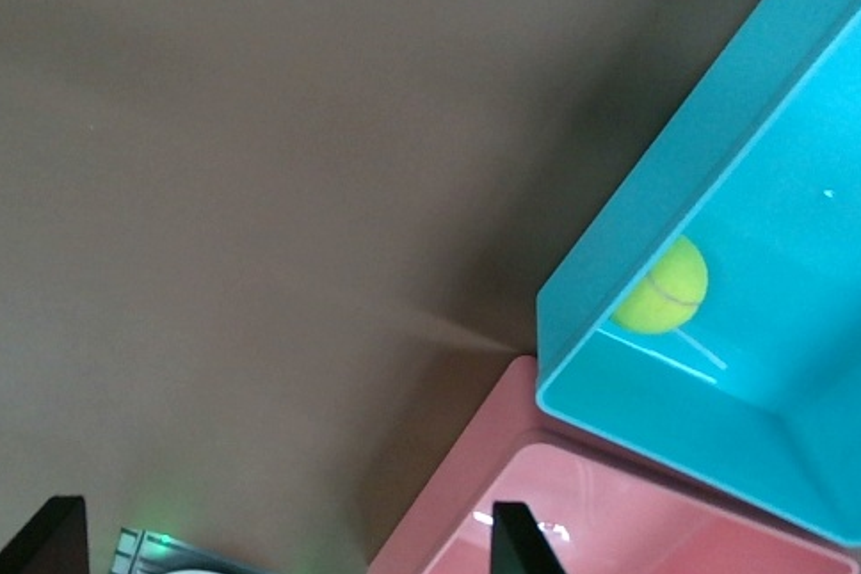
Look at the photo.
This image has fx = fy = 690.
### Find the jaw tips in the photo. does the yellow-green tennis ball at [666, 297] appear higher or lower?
Higher.

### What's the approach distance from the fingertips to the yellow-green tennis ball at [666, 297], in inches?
About 9.4 in.

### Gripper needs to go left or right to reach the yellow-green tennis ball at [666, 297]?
Right.

